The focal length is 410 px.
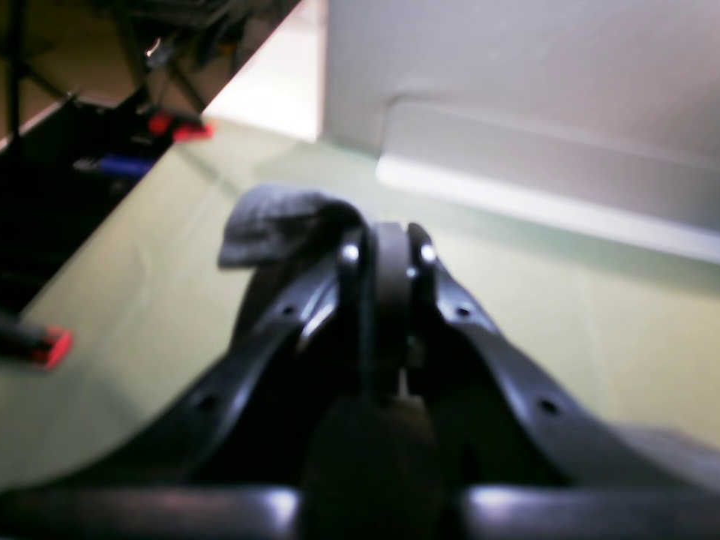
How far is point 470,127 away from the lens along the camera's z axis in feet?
1.85

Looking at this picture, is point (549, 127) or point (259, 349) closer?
point (259, 349)

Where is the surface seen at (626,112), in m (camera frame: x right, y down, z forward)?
(0.330, -0.194, 0.490)

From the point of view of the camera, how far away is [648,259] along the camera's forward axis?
0.51 m

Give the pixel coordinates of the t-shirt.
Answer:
[278, 220]

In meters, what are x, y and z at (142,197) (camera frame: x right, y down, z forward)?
(-0.281, -0.093, 0.538)

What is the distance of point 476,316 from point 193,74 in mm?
913

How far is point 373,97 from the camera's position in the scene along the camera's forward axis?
58.2 cm

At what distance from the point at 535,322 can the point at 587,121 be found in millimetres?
278

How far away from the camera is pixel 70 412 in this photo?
13.51 inches

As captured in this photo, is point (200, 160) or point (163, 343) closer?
point (163, 343)

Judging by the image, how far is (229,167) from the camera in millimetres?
596

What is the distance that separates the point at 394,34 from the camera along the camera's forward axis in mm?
517

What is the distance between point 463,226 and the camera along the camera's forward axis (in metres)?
0.54

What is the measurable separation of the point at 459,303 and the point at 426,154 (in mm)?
559

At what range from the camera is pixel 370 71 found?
0.56 metres

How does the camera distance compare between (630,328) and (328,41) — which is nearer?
(630,328)

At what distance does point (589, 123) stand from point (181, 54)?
28.64 inches
